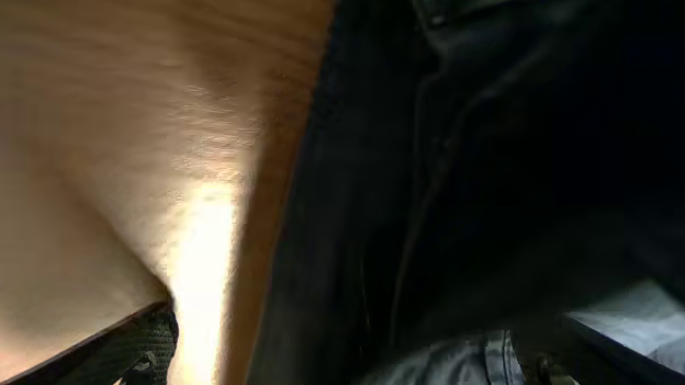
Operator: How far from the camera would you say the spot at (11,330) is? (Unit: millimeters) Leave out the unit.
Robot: 83
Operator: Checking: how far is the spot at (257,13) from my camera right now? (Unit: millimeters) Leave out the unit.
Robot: 70
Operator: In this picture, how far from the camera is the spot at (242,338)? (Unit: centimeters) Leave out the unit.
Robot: 11.4
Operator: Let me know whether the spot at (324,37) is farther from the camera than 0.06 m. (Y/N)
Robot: Y
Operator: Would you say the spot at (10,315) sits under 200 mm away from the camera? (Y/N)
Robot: Y
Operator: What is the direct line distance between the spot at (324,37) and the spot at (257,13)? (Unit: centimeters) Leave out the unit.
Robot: 1.5
